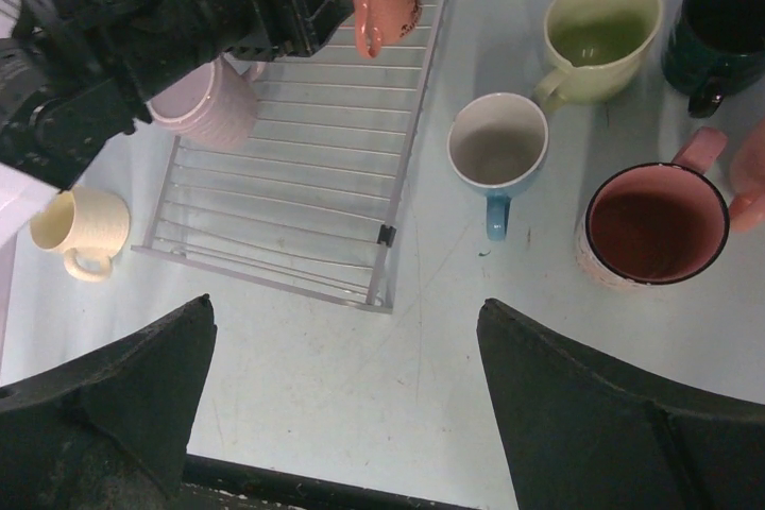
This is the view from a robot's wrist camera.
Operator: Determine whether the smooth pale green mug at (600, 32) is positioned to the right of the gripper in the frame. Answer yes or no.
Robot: Yes
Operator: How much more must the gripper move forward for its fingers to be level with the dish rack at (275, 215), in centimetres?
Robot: 31.6
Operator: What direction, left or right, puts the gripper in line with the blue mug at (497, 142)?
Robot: right
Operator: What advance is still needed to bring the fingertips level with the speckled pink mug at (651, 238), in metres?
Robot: 0.190
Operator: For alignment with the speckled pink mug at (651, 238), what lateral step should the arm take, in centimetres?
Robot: right: 27.6
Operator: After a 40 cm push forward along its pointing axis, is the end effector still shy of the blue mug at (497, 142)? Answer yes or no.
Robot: No
